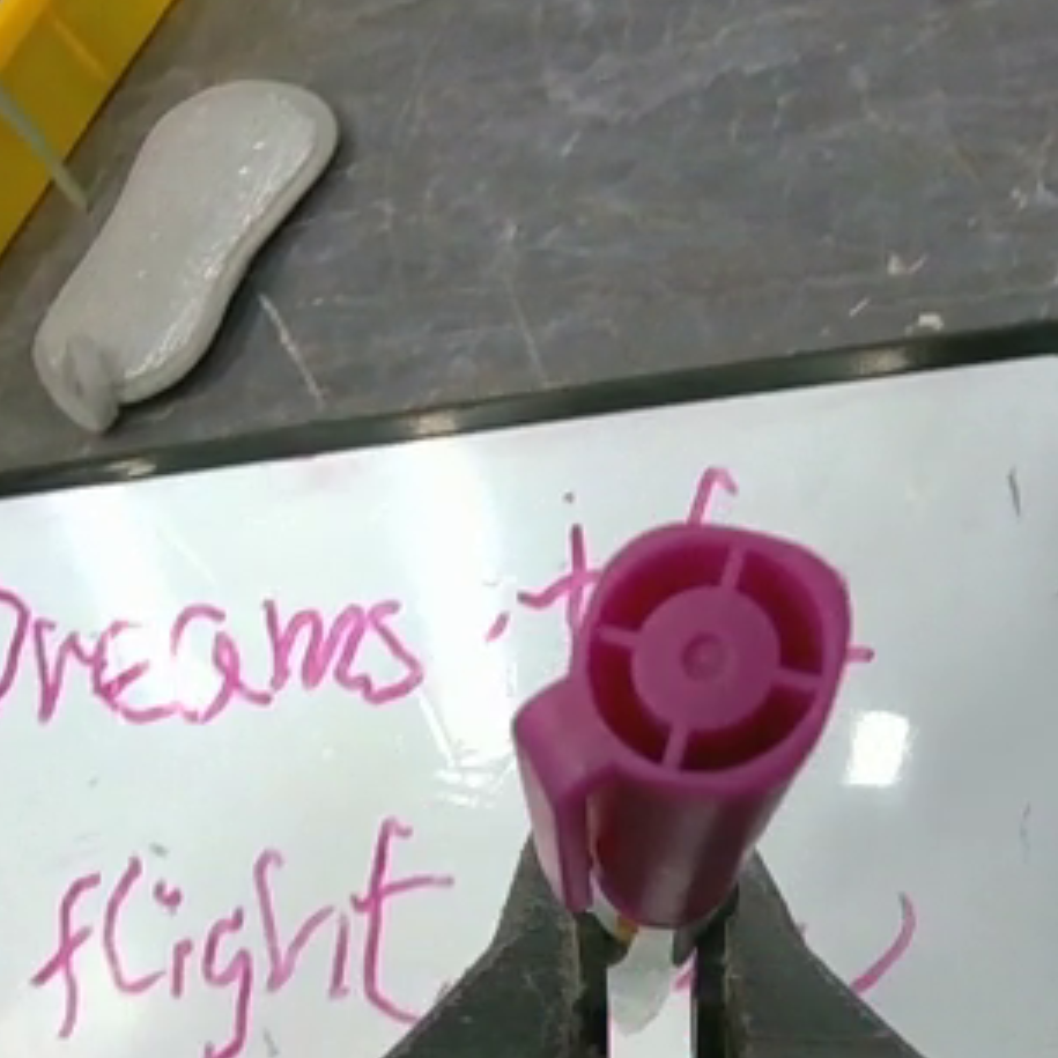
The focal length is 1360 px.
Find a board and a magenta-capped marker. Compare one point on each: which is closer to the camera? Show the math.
Board: pixel (185, 837), depth ≈ 28.1 cm
Magenta-capped marker: pixel (664, 751), depth ≈ 6.9 cm
Depths: 6.9 < 28.1
Answer: magenta-capped marker
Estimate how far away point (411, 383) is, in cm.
46.4
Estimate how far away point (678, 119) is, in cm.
47.3
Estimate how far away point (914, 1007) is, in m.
0.245
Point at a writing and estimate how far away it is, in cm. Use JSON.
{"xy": [241, 955], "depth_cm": 28.5}
